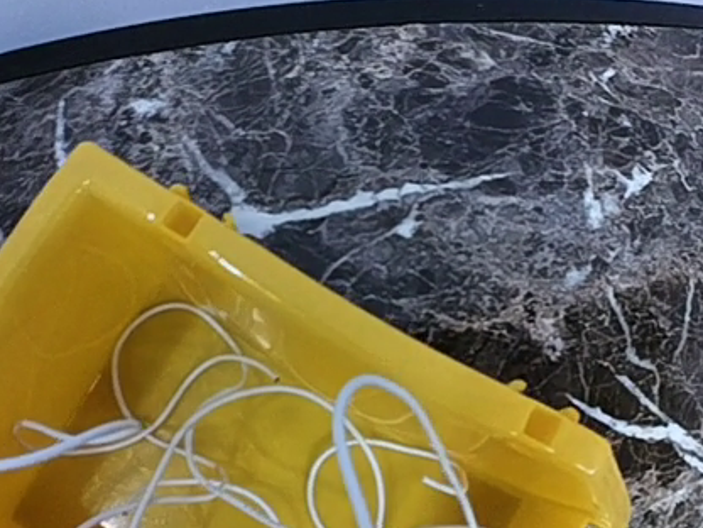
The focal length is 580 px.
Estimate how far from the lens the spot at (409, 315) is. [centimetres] 20.0 cm
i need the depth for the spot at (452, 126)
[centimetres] 22.6 cm
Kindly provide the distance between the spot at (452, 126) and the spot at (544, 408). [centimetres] 14.0 cm
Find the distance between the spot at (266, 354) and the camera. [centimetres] 18.4 cm
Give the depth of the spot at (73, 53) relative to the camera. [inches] 9.5 in
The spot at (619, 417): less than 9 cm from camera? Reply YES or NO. NO
